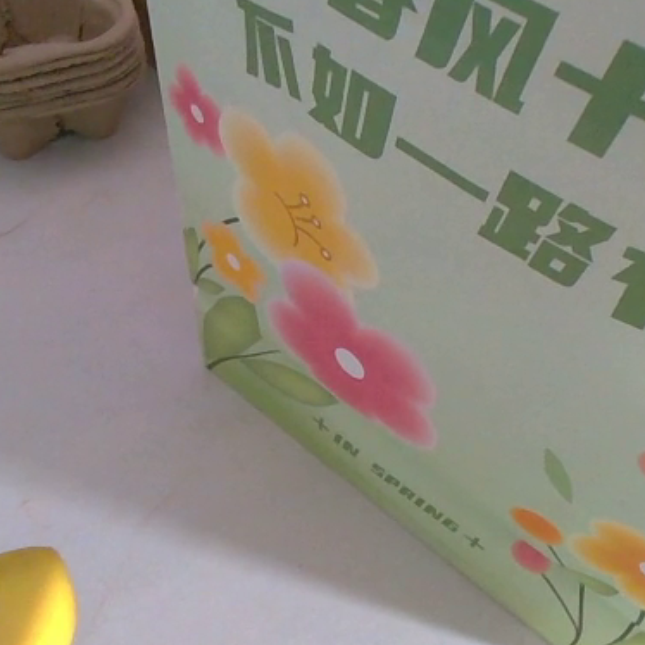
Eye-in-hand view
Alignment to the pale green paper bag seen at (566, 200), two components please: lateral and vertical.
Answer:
Move 2.8 centimetres to the right and 4.1 centimetres up.
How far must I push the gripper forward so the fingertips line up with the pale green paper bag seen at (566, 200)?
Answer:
4.5 centimetres in the pointing direction.
